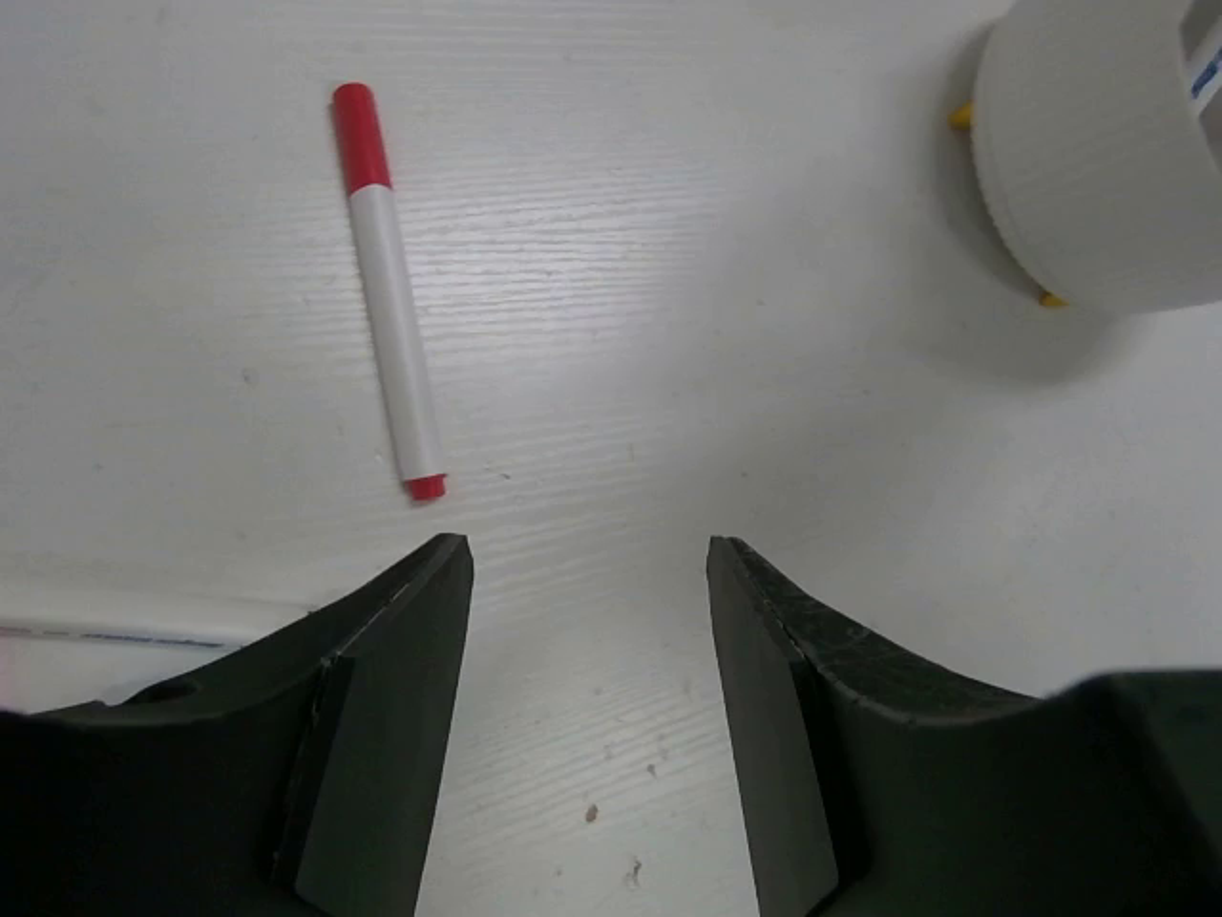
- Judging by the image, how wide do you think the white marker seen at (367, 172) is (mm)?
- 13 millimetres
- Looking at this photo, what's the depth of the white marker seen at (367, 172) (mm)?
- 216 millimetres
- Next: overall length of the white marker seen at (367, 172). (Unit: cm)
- 12.2 centimetres
